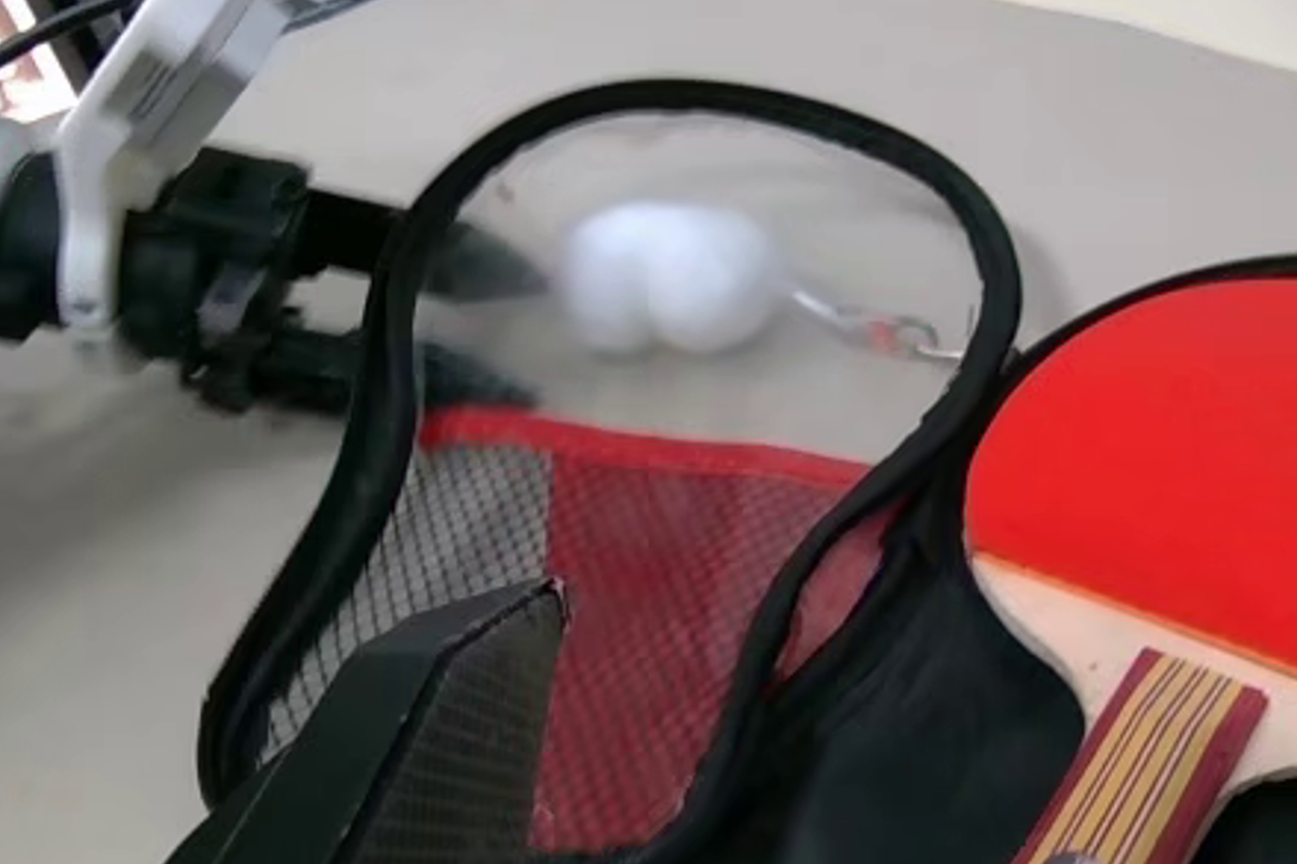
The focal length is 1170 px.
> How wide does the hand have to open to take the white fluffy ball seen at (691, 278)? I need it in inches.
1.6 inches
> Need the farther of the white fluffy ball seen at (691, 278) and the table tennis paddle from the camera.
the white fluffy ball
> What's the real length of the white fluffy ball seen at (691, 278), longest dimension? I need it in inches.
2.6 inches
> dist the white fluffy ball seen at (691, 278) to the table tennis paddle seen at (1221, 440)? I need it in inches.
5.9 inches
